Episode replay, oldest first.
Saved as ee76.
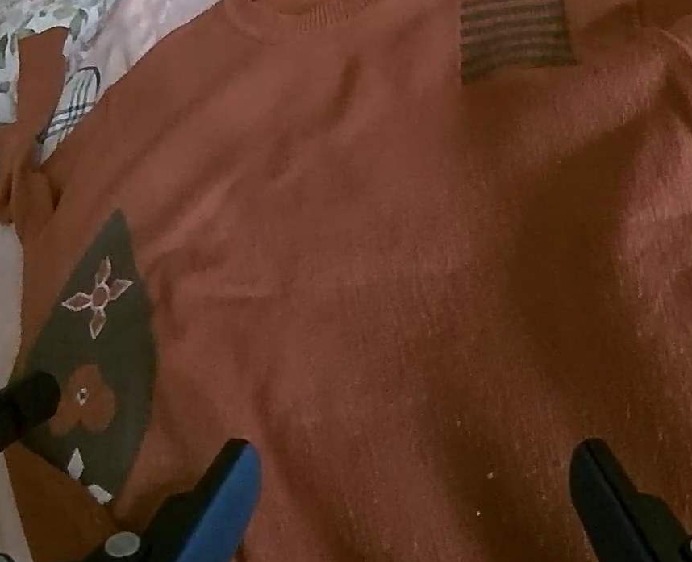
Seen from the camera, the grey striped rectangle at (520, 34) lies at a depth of 26.8 cm.
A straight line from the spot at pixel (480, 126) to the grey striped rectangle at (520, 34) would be 8.3 cm long.
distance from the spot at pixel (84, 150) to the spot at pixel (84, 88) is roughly 15.5 cm
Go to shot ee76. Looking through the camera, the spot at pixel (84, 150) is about 38.9 cm away.
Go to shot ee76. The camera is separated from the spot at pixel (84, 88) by 48.1 cm.
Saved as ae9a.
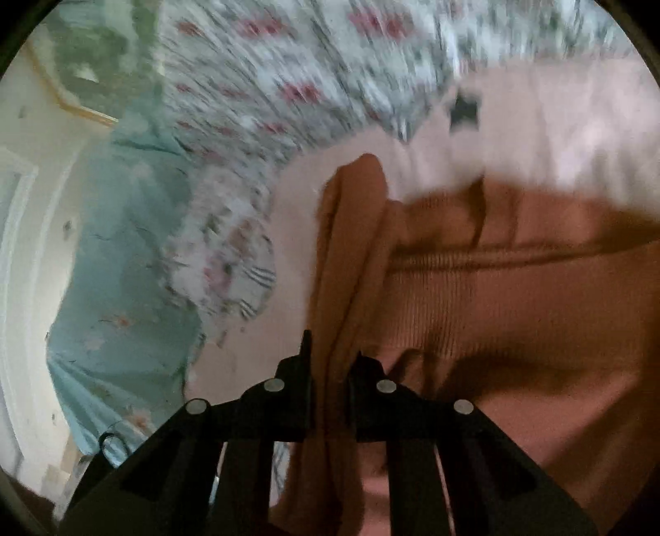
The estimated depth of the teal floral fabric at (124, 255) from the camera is 49.2 cm.
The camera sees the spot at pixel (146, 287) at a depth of 54.7 cm.
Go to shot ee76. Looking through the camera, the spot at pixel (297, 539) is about 17.9 cm away.
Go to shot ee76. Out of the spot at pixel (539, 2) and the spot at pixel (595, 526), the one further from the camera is the spot at pixel (539, 2).
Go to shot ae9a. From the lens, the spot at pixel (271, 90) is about 31.8 cm away.
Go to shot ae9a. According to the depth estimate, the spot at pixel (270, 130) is 43.0 cm from the camera.
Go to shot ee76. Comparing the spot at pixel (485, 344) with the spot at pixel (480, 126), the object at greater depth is the spot at pixel (480, 126).
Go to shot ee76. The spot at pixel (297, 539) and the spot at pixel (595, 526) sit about 13.2 cm from each other.
